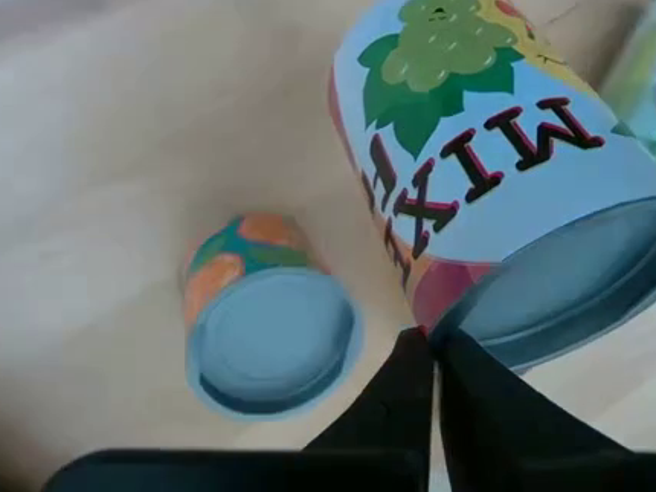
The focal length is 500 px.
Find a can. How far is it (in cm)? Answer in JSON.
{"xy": [543, 231], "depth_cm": 8.5}
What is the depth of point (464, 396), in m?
0.08
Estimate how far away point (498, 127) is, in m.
0.10
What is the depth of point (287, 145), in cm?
20.5
